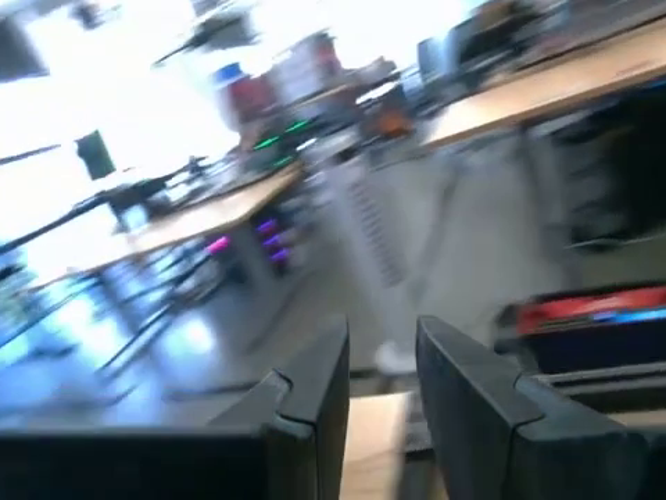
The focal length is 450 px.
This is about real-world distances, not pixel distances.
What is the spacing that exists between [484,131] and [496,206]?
1.570 meters

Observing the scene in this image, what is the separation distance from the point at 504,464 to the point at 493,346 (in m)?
1.130

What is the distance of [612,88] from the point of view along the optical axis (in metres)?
1.312

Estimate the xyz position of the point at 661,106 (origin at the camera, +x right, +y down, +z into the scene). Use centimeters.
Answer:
(133.9, -58.6, 179.1)

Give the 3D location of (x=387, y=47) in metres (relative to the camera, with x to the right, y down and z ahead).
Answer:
(0.413, -1.515, 3.367)

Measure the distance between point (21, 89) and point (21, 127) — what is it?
11.30 inches

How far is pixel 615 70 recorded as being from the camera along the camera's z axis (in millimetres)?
1501

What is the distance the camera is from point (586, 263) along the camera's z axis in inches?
76.44

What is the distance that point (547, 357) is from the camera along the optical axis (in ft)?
3.463

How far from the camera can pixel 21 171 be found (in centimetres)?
336.7

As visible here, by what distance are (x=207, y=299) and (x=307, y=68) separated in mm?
2003

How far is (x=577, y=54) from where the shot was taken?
6.524 ft

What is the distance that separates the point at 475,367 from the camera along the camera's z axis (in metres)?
0.075

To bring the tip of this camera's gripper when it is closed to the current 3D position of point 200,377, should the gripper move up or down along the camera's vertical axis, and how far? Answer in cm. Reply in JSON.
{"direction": "down", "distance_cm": 68.4}

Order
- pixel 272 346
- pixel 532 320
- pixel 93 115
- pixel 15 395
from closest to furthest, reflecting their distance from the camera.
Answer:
pixel 532 320
pixel 272 346
pixel 15 395
pixel 93 115

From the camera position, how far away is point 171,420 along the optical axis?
220.9cm

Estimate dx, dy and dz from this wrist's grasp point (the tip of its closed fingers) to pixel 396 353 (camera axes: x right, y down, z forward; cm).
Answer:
(23.8, 39.0, 166.3)

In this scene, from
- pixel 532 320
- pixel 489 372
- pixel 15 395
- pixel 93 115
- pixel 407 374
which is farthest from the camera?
pixel 93 115

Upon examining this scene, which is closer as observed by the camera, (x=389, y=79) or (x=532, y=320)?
(x=532, y=320)

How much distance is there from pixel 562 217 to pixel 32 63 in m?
3.929

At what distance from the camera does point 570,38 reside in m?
2.228

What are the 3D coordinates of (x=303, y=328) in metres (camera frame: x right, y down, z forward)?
(-0.166, 0.440, 2.523)

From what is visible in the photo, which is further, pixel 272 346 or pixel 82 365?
pixel 82 365

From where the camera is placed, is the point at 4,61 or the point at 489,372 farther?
the point at 4,61

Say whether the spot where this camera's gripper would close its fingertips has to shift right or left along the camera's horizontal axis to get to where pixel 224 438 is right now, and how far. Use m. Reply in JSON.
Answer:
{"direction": "left", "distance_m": 0.021}

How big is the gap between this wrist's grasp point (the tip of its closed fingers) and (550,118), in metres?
1.530

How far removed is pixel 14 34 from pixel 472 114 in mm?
3602
